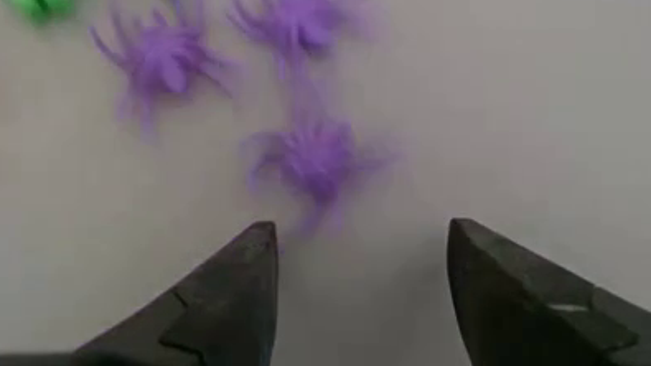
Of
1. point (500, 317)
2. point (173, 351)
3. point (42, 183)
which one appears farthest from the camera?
point (42, 183)

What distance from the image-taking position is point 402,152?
115mm

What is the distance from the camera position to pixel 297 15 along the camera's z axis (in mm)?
117

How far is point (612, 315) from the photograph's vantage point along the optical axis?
0.224 ft

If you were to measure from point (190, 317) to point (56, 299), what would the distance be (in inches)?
2.05

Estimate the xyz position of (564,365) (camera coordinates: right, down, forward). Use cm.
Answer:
(3.0, 2.2, 6.8)

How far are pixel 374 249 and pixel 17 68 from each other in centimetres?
8.4

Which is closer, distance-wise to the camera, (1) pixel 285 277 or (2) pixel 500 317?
(2) pixel 500 317

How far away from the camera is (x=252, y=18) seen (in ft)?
0.382

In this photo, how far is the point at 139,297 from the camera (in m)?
0.105

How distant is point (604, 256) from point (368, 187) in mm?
52

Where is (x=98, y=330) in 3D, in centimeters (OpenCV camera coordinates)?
(-4.4, 2.9, 10.4)

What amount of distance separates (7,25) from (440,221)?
10.2 centimetres

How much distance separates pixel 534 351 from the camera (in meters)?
0.075

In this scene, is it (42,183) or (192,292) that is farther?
(42,183)

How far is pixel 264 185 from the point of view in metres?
0.111

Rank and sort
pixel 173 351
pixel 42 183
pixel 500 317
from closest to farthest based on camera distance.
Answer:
pixel 173 351
pixel 500 317
pixel 42 183

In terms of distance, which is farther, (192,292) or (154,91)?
(154,91)

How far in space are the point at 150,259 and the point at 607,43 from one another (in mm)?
112

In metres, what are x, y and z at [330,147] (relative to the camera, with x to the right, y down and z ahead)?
(0.001, -0.008, 0.114)

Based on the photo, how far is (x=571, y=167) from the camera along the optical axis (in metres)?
0.118

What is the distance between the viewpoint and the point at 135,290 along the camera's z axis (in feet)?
0.346

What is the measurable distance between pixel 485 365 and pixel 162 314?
0.178ft
